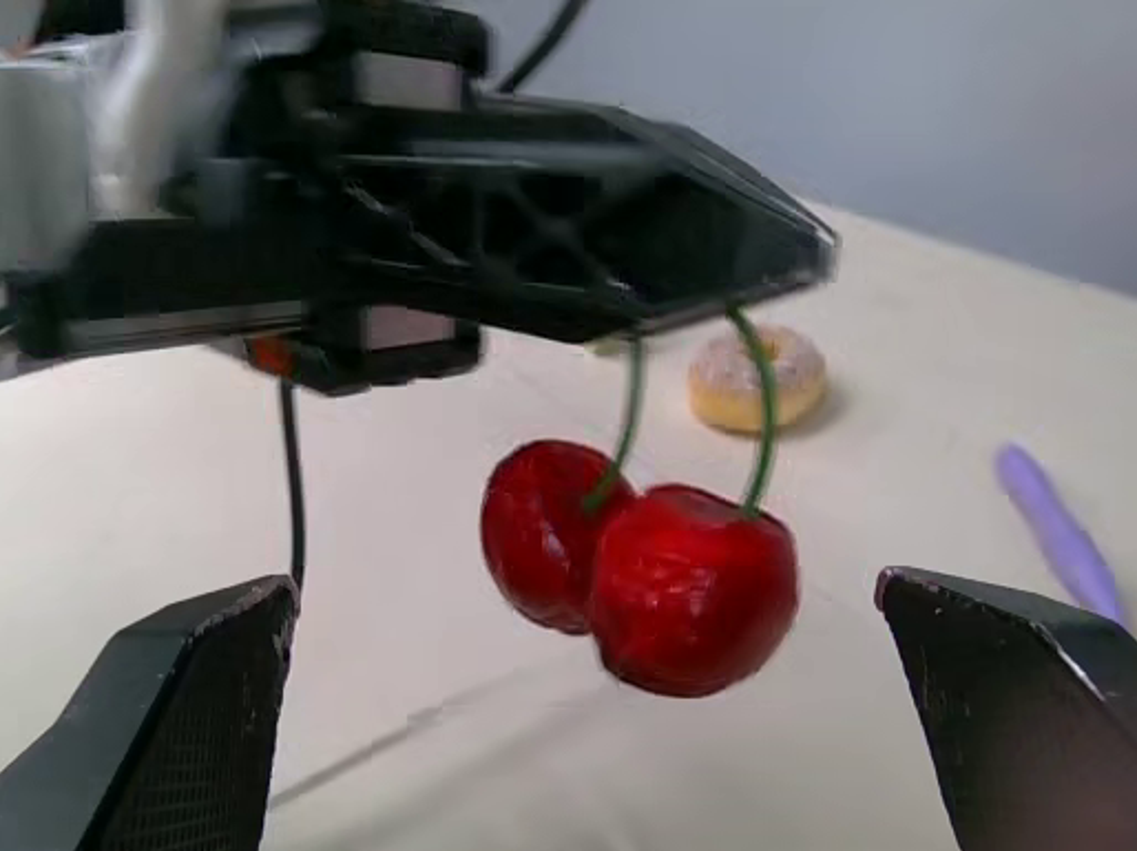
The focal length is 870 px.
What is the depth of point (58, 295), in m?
0.107
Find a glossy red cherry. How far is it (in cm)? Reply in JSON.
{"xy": [693, 606], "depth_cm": 9.9}
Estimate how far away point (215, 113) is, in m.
0.131
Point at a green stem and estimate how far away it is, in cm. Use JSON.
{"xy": [604, 487], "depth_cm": 12.9}
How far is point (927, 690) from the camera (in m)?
0.090
